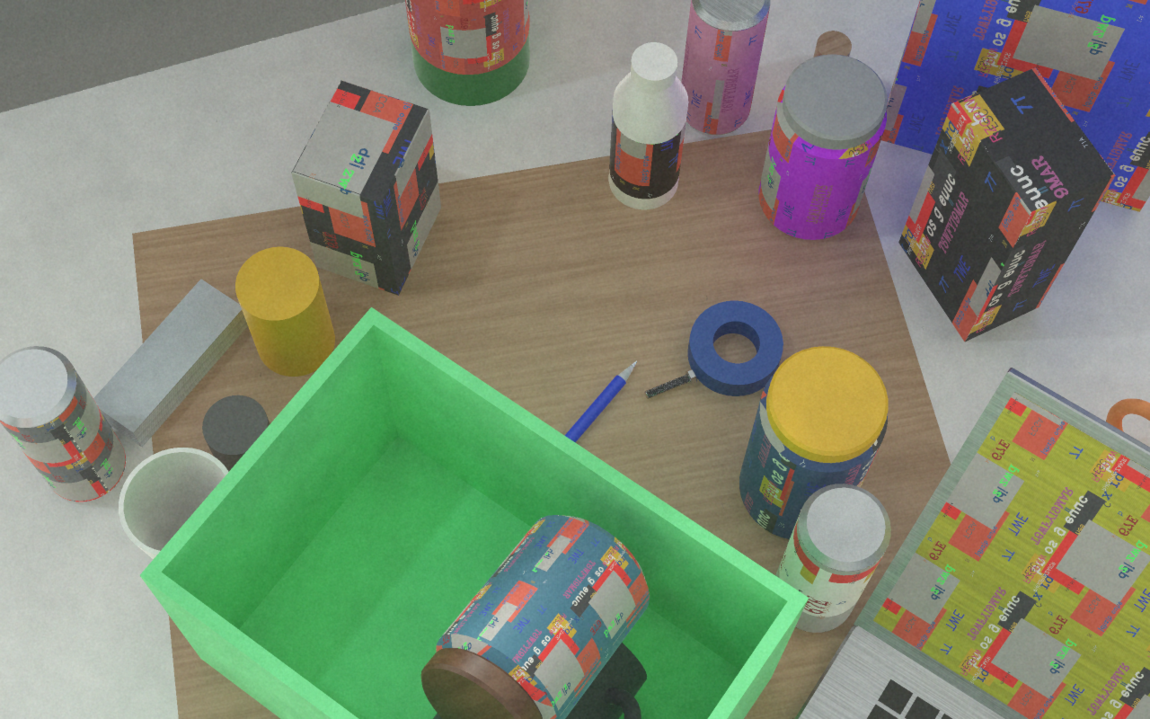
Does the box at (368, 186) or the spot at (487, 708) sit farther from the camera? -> box at (368, 186)
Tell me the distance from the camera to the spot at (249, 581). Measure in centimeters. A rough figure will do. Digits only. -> 102
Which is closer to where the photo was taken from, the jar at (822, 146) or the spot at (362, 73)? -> jar at (822, 146)
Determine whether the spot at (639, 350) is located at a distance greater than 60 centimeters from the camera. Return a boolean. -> true
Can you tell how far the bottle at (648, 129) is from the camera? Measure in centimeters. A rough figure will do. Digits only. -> 109
